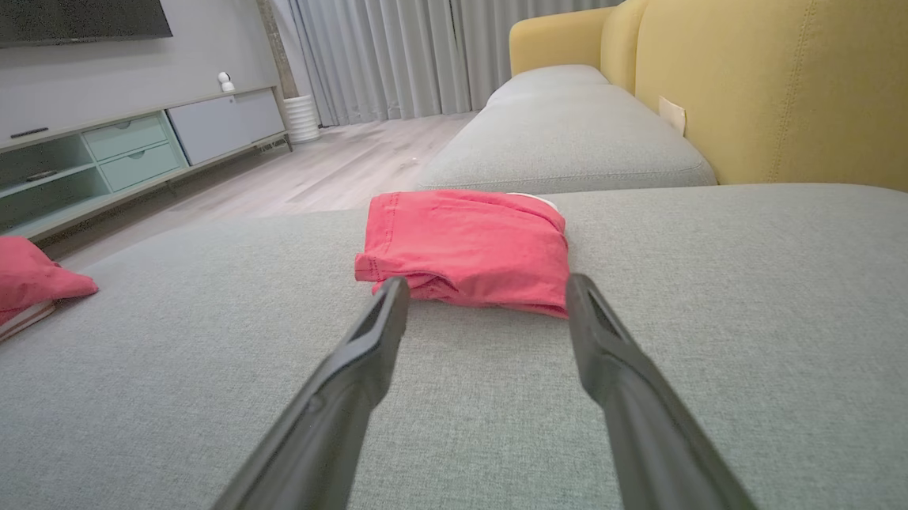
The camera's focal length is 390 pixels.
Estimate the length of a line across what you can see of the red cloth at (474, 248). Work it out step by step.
Real size ≈ 15.6 cm
Endpoints: (366, 235), (566, 259)
Size in the image = √((566 − 366)² + (259 − 235)²) = 201 px
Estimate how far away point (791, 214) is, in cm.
35.9
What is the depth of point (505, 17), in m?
3.380
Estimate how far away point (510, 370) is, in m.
0.230
